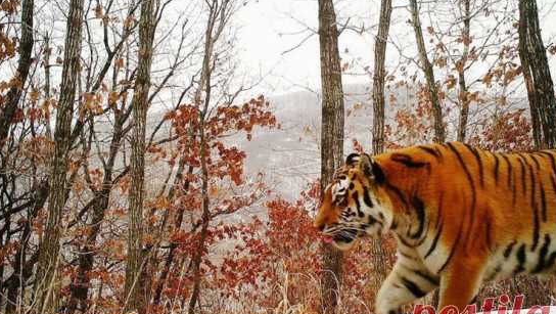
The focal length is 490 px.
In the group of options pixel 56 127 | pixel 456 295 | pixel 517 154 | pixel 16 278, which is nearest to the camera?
pixel 456 295

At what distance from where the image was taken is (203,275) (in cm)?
1686

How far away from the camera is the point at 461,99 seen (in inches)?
461

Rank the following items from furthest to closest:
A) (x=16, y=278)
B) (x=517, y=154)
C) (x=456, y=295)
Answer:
(x=16, y=278) > (x=517, y=154) > (x=456, y=295)

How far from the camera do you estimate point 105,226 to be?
1593cm

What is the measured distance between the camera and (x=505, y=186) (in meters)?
3.07

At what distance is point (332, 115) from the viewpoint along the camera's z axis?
29.8 ft

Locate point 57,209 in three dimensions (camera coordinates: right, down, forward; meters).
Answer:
(-3.35, 0.80, 7.57)

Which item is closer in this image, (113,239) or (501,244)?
(501,244)

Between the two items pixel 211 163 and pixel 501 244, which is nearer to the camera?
pixel 501 244

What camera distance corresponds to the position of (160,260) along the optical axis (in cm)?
1607

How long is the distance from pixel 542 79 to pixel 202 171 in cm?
1191

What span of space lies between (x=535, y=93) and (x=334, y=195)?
370cm

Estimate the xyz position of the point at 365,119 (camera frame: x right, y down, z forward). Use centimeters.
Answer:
(282, -122, 1580)

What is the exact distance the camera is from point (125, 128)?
16552 millimetres

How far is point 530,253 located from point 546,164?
682 mm

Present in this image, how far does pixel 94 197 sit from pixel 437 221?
544 inches

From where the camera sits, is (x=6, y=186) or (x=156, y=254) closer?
(x=6, y=186)

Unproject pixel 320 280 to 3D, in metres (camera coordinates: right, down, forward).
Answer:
(0.73, 2.12, 8.34)

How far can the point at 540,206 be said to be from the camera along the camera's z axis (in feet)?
9.97

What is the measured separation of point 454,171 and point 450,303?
2.71 feet

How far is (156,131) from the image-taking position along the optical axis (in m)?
17.6

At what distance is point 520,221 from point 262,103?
1519cm
